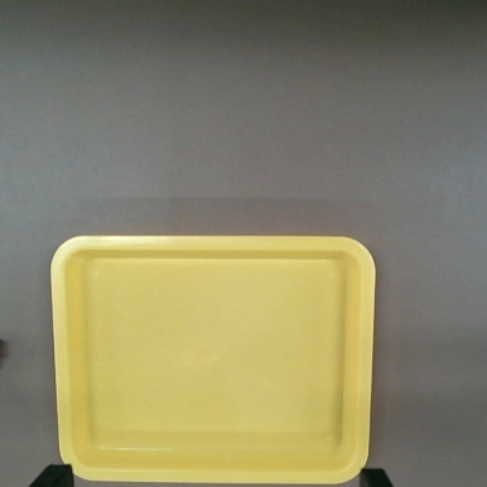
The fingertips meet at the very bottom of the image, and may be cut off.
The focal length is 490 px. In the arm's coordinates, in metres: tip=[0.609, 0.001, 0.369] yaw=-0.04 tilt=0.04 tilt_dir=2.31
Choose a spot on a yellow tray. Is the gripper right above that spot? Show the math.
Yellow tray: at (213, 356)
Going straight down, the gripper lands at: (251, 327)
Gap right in the image ≈ -0.042 m
Gap up in the image ≈ -0.031 m
Image right, in the arm's axes = (cos(yaw), sin(yaw)) = (cos(-0.04), sin(-0.04)) = (0.999, -0.040)
Image up, in the arm's axes = (-sin(yaw), cos(yaw)) = (0.040, 0.999)
Move = gap right * image right + gap up * image up = -0.042 * (0.999, -0.040) + (-0.031) * (0.040, 0.999) = (-0.043, -0.029) m
Goal = tip + move = (0.609, 0.001) + (-0.043, -0.029) = (0.566, -0.028) m
Distance to move = sqrt((-0.043)^2 + (-0.029)^2) = 0.052 m
Lined up (within 0.02 m)? 0.052 >= 0.02, so no
